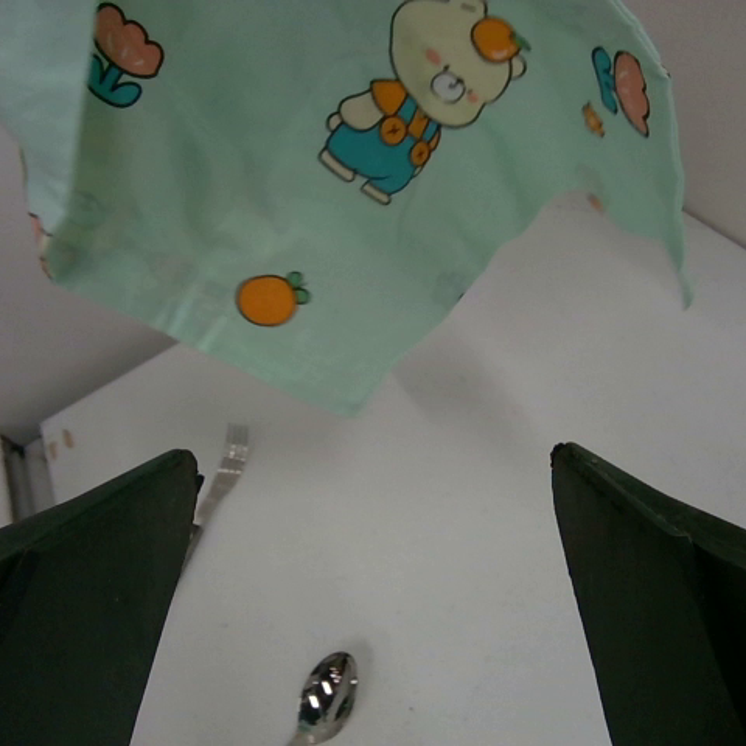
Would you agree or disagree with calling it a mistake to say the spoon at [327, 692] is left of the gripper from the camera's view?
Disagree.
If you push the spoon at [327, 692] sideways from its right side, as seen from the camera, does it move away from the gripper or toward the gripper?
Away from the gripper.
